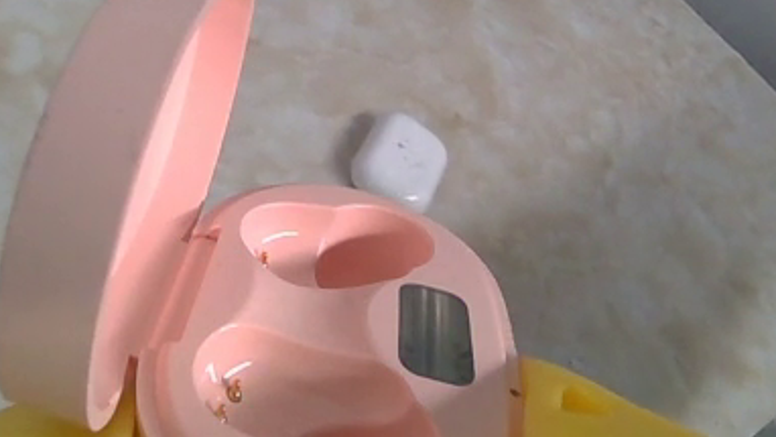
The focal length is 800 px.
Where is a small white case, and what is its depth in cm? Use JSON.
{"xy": [397, 161], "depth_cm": 40.5}
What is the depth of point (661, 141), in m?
0.57
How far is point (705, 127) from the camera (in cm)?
61.2
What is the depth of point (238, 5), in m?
0.10
